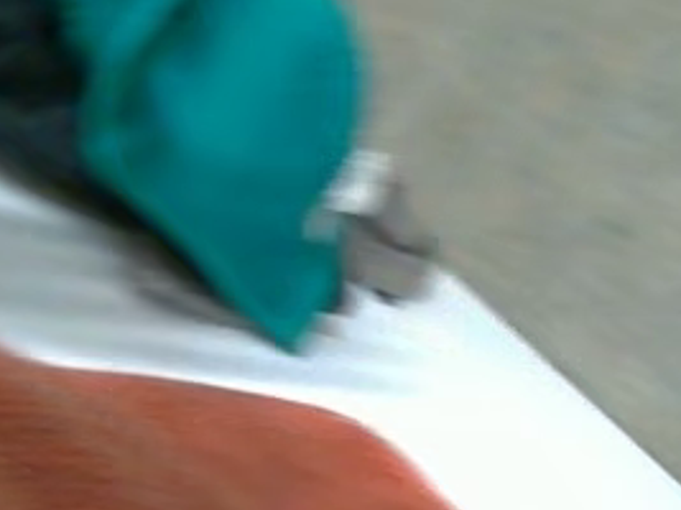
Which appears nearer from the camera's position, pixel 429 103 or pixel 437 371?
pixel 437 371

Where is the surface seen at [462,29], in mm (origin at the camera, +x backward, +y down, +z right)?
(-811, -177, 95)

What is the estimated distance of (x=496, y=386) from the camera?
586 millimetres

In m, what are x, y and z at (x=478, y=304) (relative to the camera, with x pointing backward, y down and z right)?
(-0.741, 0.037, 0.099)

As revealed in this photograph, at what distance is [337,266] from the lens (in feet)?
1.530

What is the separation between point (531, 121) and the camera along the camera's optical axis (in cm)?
75.5

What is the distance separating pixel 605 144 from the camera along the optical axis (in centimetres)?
71.2

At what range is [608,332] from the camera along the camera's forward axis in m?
0.686

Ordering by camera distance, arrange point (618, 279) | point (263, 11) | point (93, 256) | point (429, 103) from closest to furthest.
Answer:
point (93, 256) < point (263, 11) < point (618, 279) < point (429, 103)

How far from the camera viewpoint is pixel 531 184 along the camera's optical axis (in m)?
0.745

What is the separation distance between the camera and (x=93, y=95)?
0.415m

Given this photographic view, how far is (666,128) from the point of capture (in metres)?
0.685

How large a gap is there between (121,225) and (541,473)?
238 millimetres

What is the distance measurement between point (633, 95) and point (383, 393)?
0.343m

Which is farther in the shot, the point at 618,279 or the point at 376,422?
the point at 618,279

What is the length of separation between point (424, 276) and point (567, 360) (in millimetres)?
129

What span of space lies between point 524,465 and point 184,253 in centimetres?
19.8

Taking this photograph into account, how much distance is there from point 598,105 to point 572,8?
79 millimetres

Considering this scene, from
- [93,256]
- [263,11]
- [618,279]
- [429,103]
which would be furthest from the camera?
[429,103]

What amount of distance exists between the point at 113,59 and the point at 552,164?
1.316 ft

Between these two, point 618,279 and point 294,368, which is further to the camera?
point 618,279

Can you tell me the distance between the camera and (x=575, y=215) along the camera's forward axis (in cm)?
71.8

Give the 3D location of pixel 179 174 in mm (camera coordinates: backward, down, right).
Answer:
(-422, -34, -68)
